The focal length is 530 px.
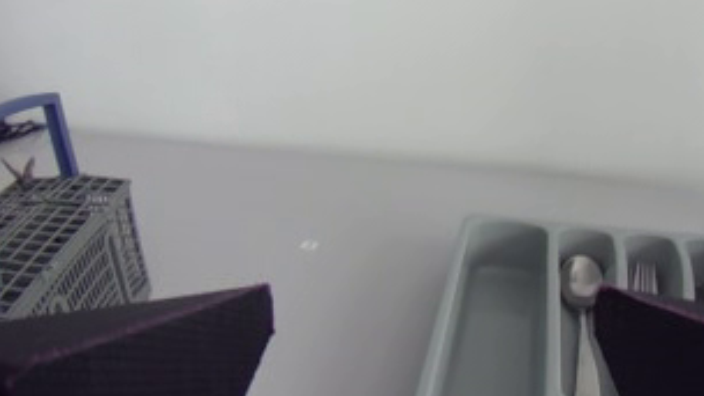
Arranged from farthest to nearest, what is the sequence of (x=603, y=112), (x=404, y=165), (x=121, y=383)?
(x=404, y=165) → (x=603, y=112) → (x=121, y=383)

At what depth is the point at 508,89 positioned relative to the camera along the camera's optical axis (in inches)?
28.63

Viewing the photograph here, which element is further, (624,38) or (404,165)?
(404,165)

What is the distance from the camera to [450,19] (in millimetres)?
710

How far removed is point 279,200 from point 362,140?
19.9cm

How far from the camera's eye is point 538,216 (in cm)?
62.9

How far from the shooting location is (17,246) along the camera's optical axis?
354mm

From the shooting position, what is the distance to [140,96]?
92.9 centimetres

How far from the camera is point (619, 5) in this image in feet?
2.050

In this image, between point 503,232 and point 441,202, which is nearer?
point 503,232

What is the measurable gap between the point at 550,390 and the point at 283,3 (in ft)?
2.205

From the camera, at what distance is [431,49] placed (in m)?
0.737

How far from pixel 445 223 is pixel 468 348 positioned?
0.228 m

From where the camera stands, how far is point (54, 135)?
0.437 m

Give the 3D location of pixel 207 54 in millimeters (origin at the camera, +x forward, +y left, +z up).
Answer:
(849, 251, 237)

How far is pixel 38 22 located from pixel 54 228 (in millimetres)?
815

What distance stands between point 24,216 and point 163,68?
55.9 cm

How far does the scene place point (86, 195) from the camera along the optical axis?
429 millimetres

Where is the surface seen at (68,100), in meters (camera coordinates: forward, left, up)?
(0.997, 0.614, 0.192)

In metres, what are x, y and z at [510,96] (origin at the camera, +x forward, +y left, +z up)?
(0.730, -0.229, 0.148)

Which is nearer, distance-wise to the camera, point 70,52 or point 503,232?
point 503,232

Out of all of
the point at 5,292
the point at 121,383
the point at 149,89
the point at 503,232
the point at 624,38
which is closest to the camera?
the point at 121,383

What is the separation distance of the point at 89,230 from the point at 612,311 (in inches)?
15.17
